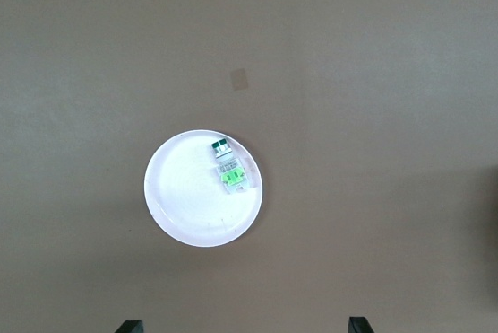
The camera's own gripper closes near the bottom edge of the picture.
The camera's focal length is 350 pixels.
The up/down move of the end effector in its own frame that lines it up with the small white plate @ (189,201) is 16 mm up.
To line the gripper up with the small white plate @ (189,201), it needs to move 121 mm left.
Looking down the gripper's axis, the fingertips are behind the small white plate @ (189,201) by 399 mm.
